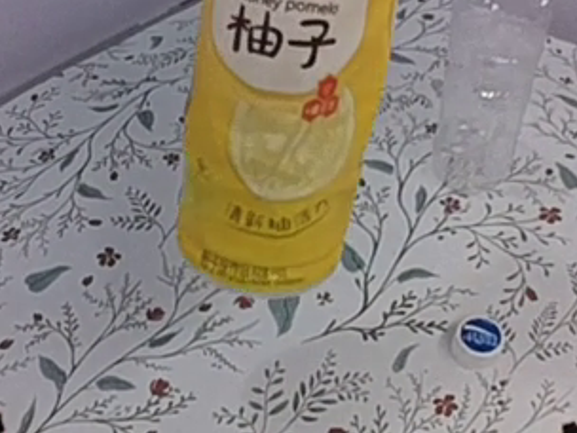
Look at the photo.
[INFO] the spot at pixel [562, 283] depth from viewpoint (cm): 40
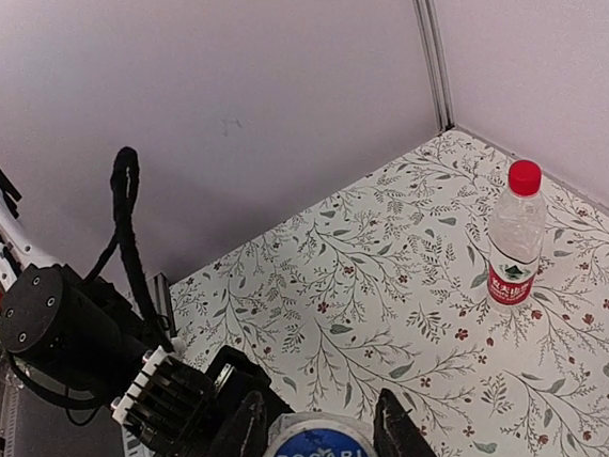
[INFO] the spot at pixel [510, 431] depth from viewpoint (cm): 31
